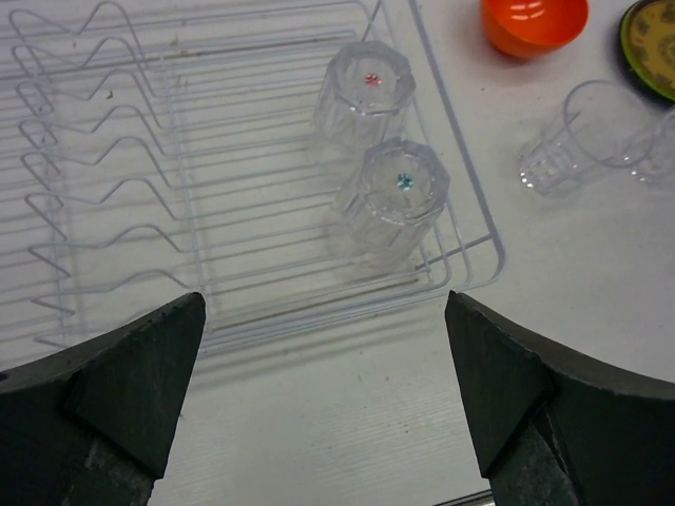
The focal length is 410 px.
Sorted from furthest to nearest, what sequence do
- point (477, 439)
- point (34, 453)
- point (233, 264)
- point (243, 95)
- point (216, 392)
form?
point (243, 95) → point (233, 264) → point (216, 392) → point (477, 439) → point (34, 453)

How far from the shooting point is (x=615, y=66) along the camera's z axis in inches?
18.64

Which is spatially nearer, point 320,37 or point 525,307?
point 525,307

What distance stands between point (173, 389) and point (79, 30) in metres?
0.441

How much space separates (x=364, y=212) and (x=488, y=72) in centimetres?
28.0

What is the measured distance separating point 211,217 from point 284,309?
0.107 meters

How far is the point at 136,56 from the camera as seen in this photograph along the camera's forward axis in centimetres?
40.4

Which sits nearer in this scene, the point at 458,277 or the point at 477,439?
the point at 477,439

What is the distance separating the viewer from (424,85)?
1.430 ft

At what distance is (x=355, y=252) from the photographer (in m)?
0.384

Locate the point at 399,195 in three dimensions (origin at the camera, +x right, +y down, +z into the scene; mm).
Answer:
(38, -42, 281)

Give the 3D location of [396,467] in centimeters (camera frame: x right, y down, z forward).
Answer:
(4.3, 17.7, 34.2)

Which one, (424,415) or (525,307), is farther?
(525,307)

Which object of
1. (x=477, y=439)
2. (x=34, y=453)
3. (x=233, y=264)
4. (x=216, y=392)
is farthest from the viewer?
(x=233, y=264)

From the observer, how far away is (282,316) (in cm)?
36.1

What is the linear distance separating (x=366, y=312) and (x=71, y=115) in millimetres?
331

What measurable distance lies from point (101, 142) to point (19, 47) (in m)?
0.129

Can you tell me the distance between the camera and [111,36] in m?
0.406

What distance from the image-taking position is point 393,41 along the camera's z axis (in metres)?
0.443

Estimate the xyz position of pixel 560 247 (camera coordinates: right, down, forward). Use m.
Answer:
(0.217, -0.009, 0.410)

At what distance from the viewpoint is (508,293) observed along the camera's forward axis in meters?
0.392

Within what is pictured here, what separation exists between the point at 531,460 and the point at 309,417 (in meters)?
0.281

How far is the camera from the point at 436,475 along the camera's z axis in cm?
34.4
